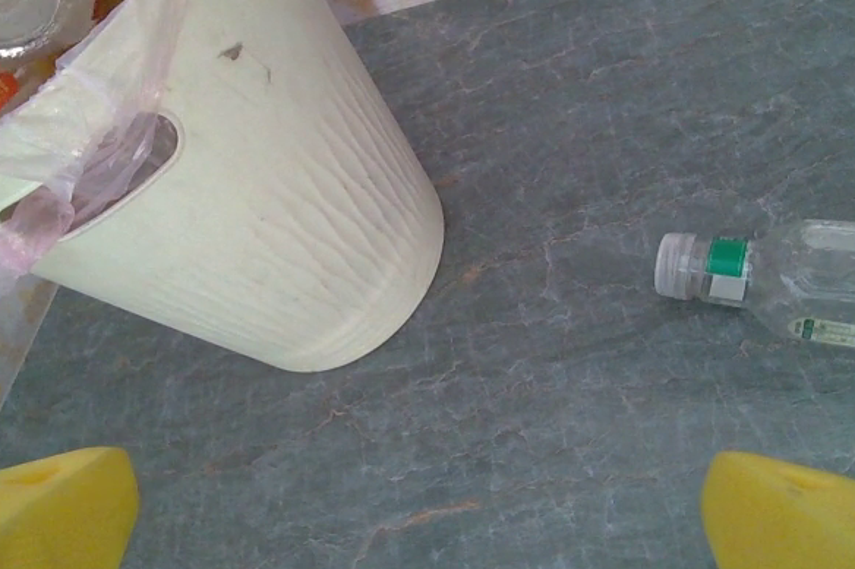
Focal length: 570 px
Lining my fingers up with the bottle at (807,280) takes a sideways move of 20.3 centimeters right.
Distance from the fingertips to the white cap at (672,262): 28.9 centimeters.
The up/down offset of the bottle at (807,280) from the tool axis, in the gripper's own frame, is 6.5 centimeters down.
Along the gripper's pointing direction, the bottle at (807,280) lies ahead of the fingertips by 19.3 centimeters.
